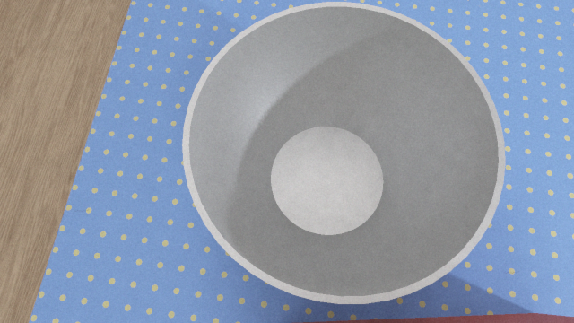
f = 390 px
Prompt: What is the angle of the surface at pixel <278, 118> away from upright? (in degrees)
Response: 33 degrees

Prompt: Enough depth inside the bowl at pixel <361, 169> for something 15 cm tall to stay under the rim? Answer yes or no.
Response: no

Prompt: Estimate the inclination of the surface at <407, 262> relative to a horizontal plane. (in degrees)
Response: 70 degrees

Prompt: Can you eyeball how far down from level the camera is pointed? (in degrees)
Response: 72 degrees

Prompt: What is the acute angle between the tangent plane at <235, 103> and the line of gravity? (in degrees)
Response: 22 degrees

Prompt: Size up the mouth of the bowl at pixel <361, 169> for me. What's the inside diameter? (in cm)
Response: 16 cm

